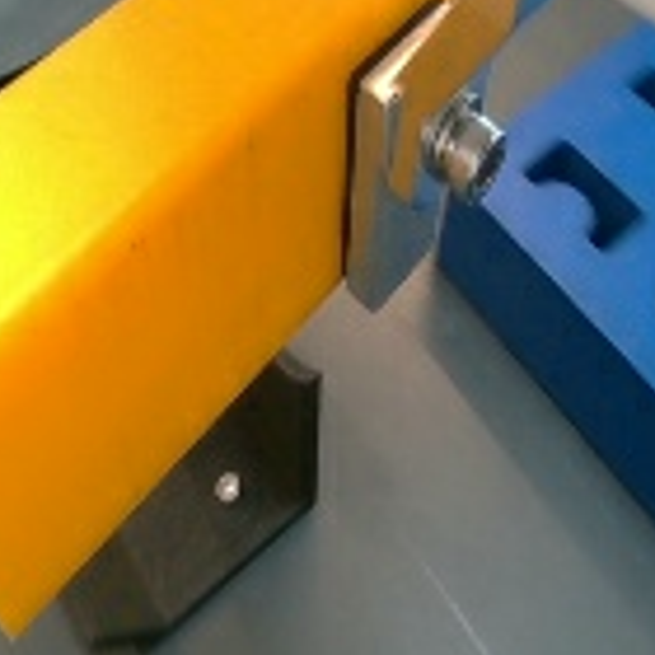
distance from camera to the point at (395, 2) (inches):
5.5
front-most of the point at (381, 605), the point at (395, 404):
point at (381, 605)
nearest to cam (the point at (619, 170)|the point at (114, 297)):
point at (114, 297)
camera range to the point at (334, 456) (inches):
13.2
estimated depth of the point at (647, 119) (inches):
14.7
3D dist the point at (334, 456) to the point at (647, 119) (inches):
8.0
the point at (619, 170) / the point at (114, 297) distance (inches):
11.9
